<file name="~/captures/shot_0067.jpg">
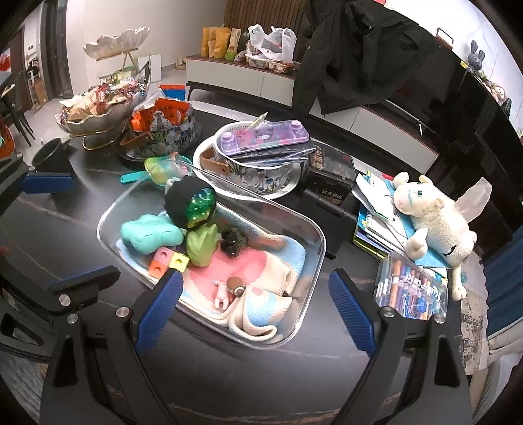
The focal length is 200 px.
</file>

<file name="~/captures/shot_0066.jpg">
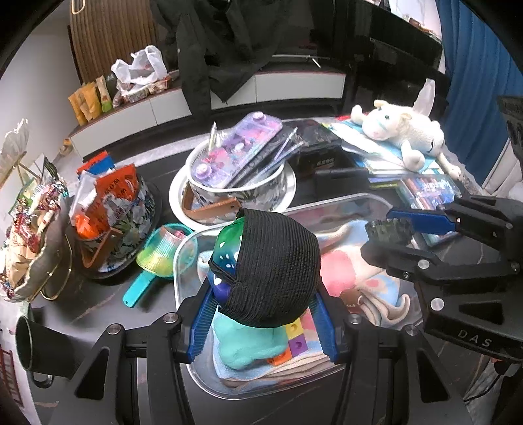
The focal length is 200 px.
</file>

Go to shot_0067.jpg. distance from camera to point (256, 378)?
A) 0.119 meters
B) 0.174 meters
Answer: B
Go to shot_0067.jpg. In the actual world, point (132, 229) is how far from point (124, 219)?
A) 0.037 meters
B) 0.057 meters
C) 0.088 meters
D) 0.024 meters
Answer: B
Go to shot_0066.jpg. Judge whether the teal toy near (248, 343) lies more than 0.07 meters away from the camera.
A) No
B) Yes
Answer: B
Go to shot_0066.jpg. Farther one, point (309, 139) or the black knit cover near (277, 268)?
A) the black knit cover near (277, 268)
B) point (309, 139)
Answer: B
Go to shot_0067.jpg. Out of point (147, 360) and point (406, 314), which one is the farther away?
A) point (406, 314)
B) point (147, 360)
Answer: A
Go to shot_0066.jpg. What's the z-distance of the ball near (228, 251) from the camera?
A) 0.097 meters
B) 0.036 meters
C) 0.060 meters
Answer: A
